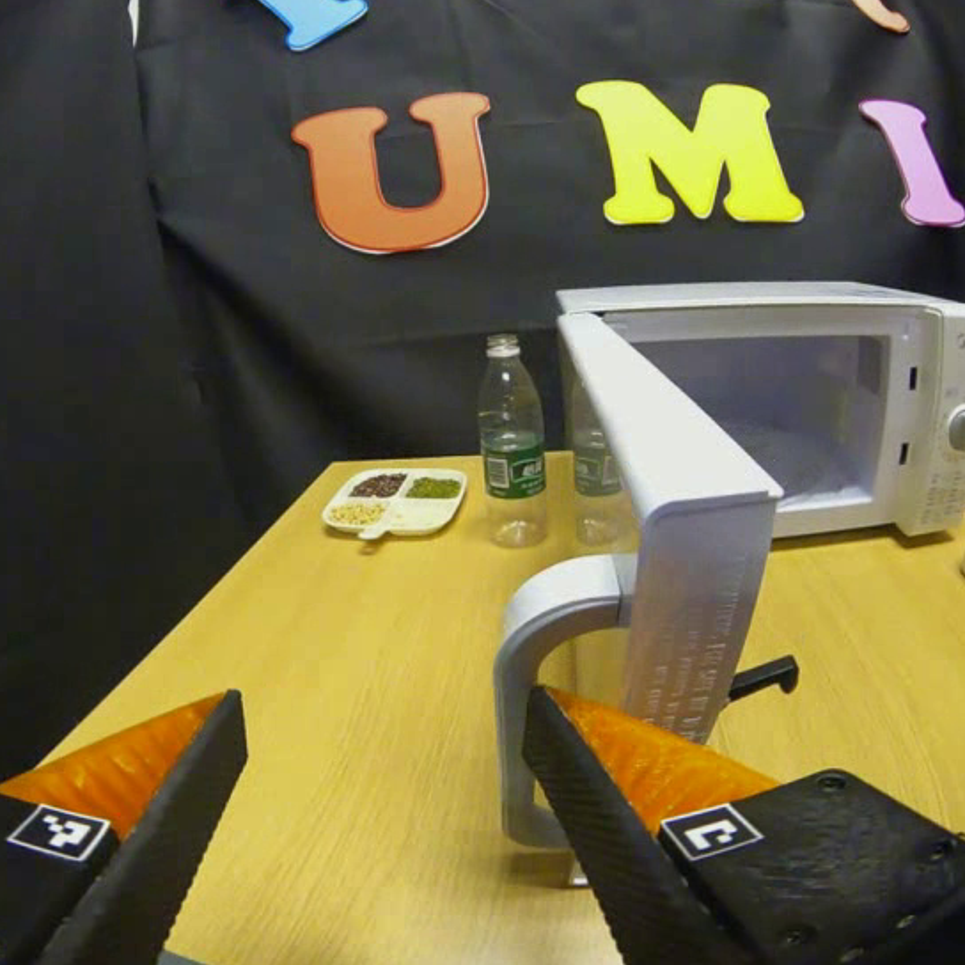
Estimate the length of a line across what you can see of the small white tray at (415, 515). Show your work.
Real size ≈ 15.1 cm
Edges: (329, 501), (462, 501)
Apparent size = 462 − 329 = 133 px
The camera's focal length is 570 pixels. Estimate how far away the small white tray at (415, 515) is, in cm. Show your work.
Depth = focal length × real size ÷ apparent size = 570 × 15.1 ÷ 133 = 64.7 cm
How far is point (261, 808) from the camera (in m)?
0.25
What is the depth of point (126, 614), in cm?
75.9
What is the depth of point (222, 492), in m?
0.87
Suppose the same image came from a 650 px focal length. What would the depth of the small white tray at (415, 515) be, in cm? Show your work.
Depth = focal length × real size ÷ apparent size = 650 × 15.1 ÷ 133 = 73.8 cm
